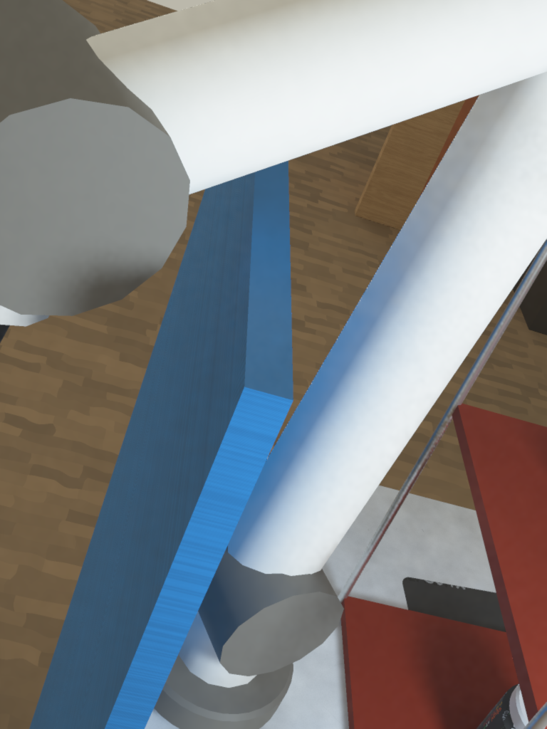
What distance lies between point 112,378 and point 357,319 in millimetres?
1744

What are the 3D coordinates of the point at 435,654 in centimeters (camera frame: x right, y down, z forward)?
(15.6, 28.0, 88.9)

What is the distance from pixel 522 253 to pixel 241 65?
0.228 m

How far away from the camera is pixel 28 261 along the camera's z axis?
0.379m

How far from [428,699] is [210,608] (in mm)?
273

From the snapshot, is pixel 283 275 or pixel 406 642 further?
pixel 406 642

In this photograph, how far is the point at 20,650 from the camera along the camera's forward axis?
5.290 ft

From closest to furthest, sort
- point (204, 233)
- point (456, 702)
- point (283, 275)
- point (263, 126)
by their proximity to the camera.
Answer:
1. point (263, 126)
2. point (283, 275)
3. point (204, 233)
4. point (456, 702)

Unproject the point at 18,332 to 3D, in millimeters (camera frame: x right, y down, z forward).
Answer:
(-636, -79, 2297)

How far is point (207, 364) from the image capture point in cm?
48.7

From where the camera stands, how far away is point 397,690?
2.757ft

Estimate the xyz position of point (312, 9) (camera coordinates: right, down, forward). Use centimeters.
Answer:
(1.7, -15.5, 40.3)

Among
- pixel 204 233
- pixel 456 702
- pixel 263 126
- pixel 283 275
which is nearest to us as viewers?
pixel 263 126

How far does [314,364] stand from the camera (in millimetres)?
2627

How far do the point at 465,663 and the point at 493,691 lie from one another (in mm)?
36

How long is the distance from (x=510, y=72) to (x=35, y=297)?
0.251 metres

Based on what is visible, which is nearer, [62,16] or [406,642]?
[62,16]

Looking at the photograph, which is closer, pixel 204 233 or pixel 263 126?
pixel 263 126

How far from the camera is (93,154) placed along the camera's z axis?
0.359m

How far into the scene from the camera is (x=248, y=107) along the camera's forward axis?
39.7 centimetres

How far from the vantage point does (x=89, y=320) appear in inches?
95.98

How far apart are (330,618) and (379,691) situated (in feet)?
0.544

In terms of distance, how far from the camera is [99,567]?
0.867m
